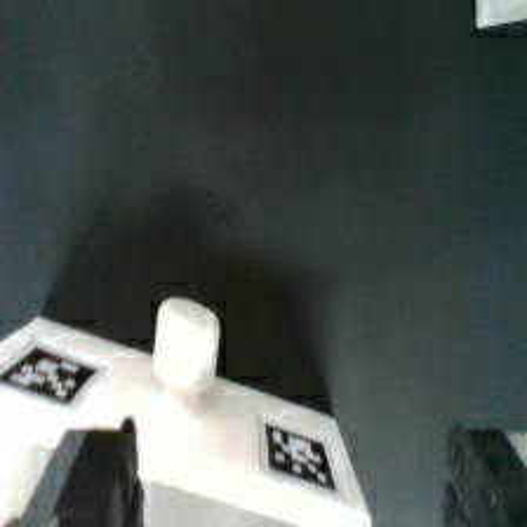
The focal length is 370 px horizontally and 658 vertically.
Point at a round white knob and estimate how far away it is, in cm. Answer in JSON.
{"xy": [187, 332], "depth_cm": 10.9}
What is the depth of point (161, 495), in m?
0.142
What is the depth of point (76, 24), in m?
0.125
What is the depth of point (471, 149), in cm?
13.6
